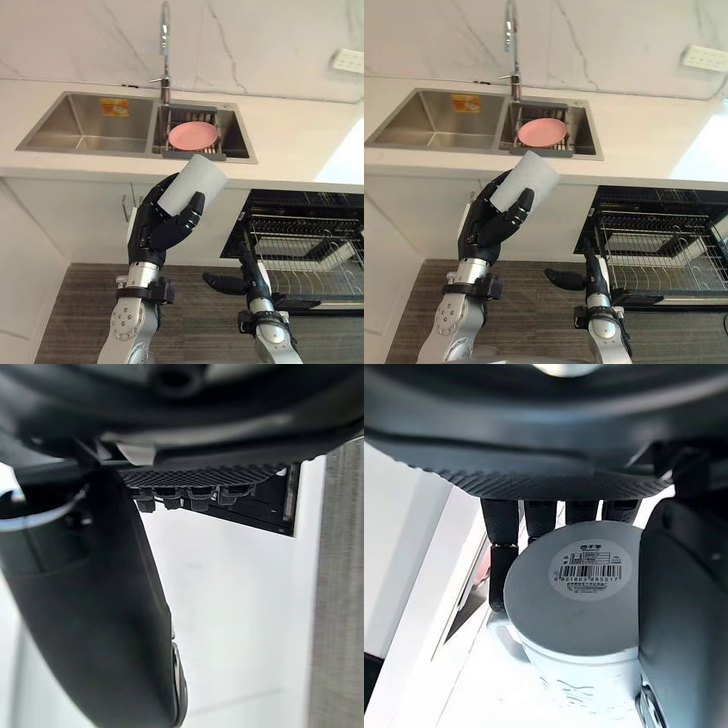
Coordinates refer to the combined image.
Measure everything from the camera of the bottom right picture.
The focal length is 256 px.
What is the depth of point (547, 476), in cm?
6.5
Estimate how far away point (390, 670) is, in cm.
35.4
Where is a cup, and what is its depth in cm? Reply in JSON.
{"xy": [573, 606], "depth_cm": 8.4}
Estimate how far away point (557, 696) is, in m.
0.099
